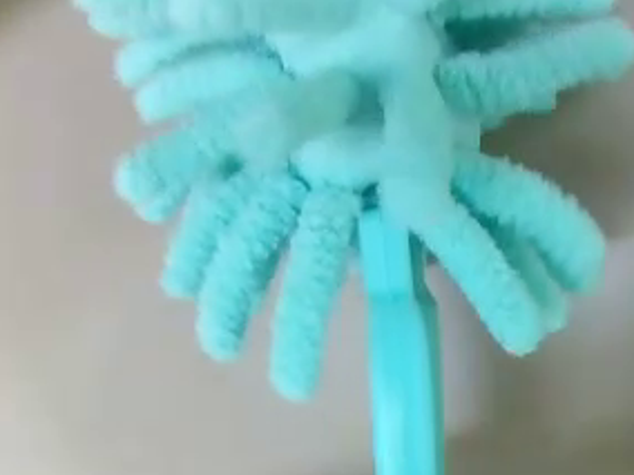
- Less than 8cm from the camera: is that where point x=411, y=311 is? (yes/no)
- No.
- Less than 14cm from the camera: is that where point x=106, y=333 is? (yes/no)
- No.
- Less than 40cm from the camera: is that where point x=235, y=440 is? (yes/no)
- Yes.
